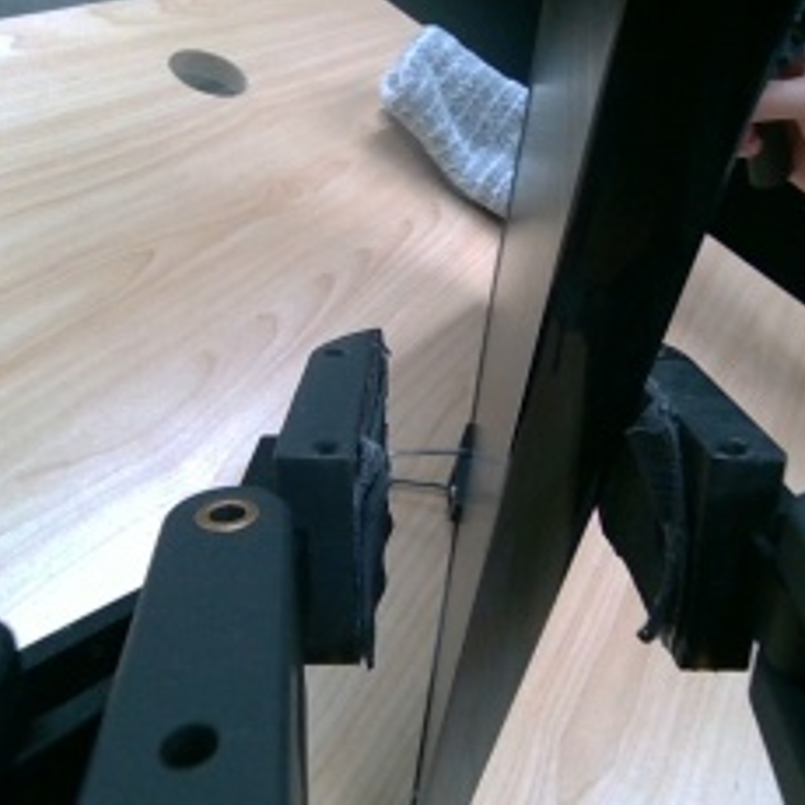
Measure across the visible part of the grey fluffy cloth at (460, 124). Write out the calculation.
Real size ≈ 6.6 cm
Edge pixels: (435, 159), (497, 74)
Size in the image = √((497 − 435)² + (159 − 74)²) = 105 px
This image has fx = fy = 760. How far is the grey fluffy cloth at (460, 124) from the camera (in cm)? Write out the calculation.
Distance = focal length × real size / size in the image = 760 × 6.6 / 105 = 47.8 cm
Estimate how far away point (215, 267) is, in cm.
37.6
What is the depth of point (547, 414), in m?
0.09
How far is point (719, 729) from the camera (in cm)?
32.2
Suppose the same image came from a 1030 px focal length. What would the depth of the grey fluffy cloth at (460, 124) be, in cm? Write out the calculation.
Distance = focal length × real size / size in the image = 1030 × 6.6 / 105 = 64.7 cm
